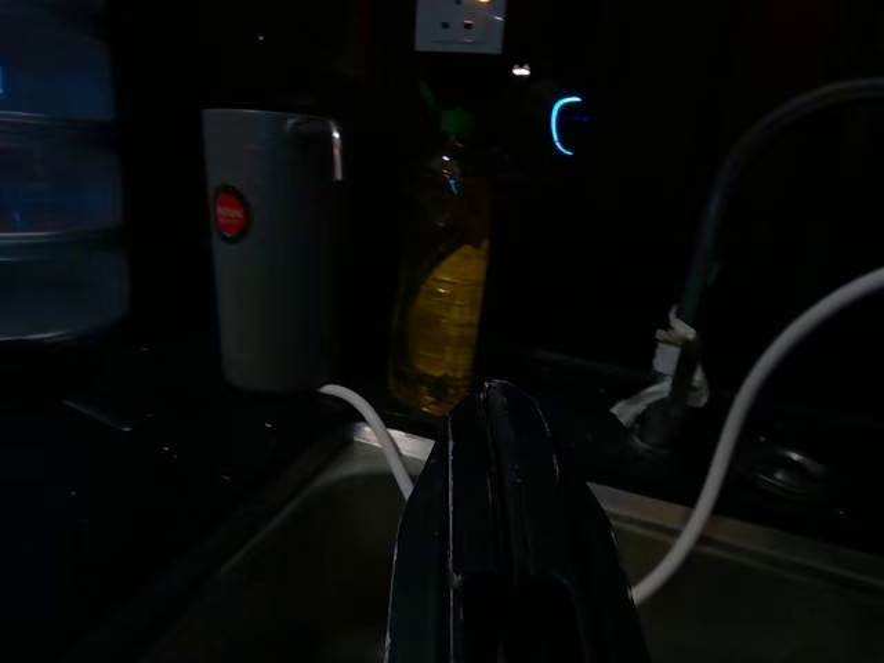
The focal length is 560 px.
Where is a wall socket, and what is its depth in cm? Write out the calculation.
Position in the image: (462, 21)
Edge pixels: (416, 27), (503, 27)
Size in pixels = 503 − 416 = 87 px
Real size ≈ 7.5 cm
Depth = focal length × real size / size in pixels = 560 × 7.5 / 87 = 48.3 cm
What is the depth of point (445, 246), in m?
0.46
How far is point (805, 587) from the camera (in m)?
0.38
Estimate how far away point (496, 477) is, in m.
0.08
